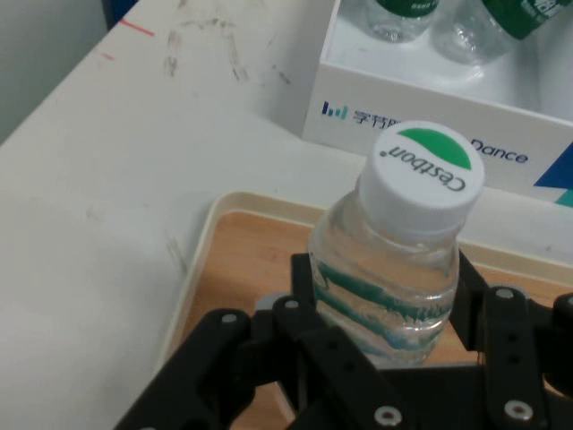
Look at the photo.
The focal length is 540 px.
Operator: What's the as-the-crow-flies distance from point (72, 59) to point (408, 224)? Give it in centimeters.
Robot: 66.5
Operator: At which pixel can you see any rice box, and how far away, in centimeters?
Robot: Can't see any rice box.
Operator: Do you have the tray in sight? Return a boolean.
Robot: True
